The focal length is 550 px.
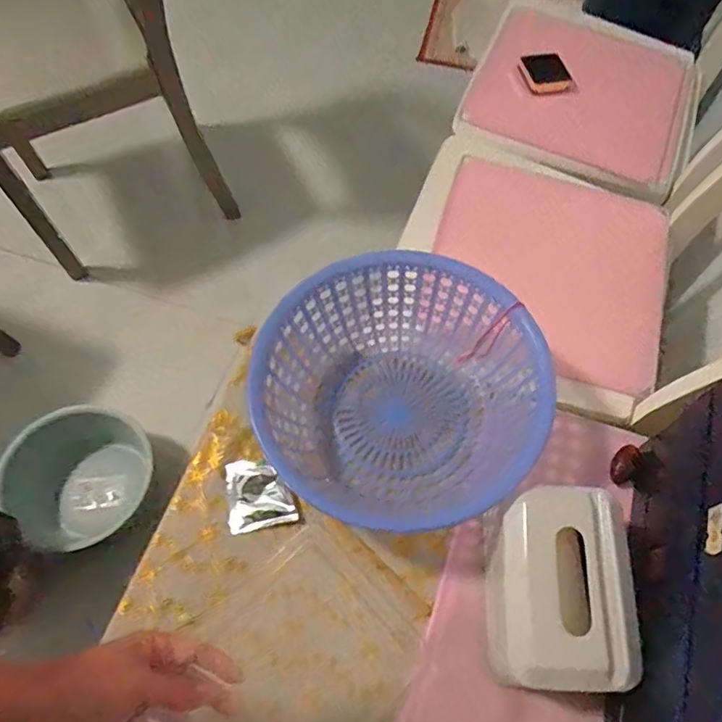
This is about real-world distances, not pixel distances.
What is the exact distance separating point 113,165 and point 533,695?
125.1 cm

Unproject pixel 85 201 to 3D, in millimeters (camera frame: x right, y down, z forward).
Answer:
(-609, -352, 1286)

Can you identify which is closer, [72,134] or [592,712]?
[592,712]

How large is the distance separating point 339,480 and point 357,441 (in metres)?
0.054

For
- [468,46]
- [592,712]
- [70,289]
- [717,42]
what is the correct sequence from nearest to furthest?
[592,712]
[717,42]
[70,289]
[468,46]

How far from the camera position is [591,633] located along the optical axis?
0.451 m

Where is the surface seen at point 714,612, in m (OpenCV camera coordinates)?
(0.270, 0.192, 0.389)

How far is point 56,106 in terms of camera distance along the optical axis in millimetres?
996

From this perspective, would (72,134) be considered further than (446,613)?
Yes

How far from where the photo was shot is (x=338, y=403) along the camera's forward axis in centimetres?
65.5

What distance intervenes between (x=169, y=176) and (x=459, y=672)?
1161mm

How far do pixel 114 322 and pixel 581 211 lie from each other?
0.982 m

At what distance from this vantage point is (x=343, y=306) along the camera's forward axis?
655 millimetres

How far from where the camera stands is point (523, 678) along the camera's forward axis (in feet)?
1.475

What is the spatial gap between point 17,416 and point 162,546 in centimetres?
96.8

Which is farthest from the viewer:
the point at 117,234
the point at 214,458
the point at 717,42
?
the point at 117,234

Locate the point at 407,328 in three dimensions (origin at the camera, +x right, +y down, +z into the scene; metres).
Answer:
(0.060, -0.041, 0.689)

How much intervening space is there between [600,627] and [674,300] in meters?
0.787

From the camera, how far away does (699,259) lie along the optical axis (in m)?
0.985

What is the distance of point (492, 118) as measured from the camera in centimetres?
90.5

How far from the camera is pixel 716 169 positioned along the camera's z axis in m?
0.731

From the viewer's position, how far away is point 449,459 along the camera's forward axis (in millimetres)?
621

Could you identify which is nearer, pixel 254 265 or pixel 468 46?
pixel 254 265
